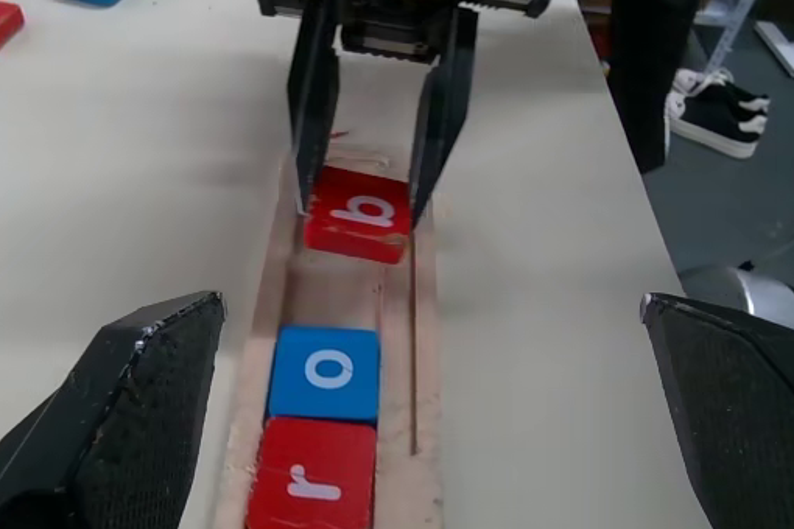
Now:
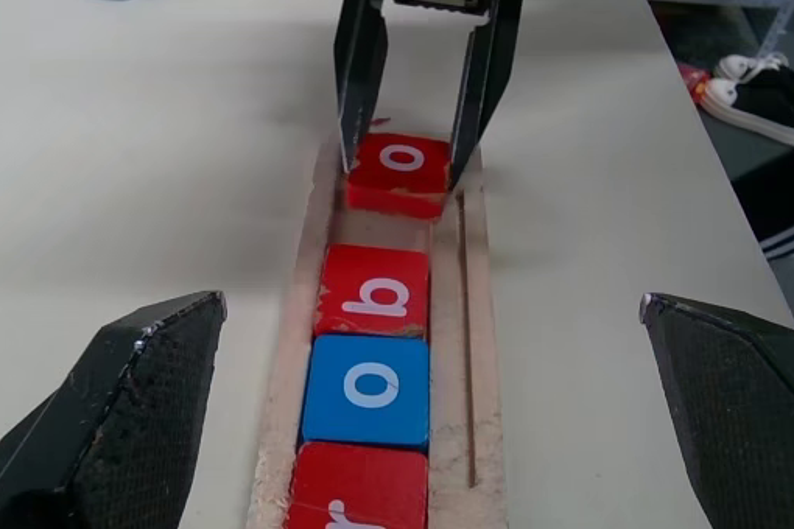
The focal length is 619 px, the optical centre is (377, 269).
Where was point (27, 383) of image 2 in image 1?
[21, 366]
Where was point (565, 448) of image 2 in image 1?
[494, 425]
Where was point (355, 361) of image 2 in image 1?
[316, 349]
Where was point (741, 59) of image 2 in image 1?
[690, 74]
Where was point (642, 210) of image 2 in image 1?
[570, 221]
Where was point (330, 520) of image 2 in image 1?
[292, 481]
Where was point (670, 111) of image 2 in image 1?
[601, 132]
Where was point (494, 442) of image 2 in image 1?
[433, 419]
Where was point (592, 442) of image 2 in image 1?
[516, 420]
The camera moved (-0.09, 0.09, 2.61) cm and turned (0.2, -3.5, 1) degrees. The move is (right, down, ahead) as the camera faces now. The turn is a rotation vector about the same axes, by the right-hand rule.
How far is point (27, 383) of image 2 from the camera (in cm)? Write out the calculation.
Match in image 1: (21, 366)
Lens distortion: small
Without the rotation = (21, 366) rotated by (-0.2, 3.5, -1) degrees = (71, 371)
Shift in x = 71 − 27 = 44 px
Pixels from centre = 71 − 377 = -306 px
Depth = (focal length × move right − pixels from centre × move ahead) ÷ shift = (619 × (-0.09) − (-306) × 2.61) ÷ 44 = (-55.71 − (-798.66)) ÷ 44 = 742.95 ÷ 44 = 16.9 cm
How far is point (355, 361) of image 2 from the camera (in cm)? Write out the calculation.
Match in image 1: (316, 349)
Lens distortion: small
Without the rotation = (316, 349) rotated by (-0.2, 3.5, -1) degrees = (355, 352)
Shift in y = 352 − 361 = -9 px, too small to triangulate
Depth by eye ≈ 16.3 cm
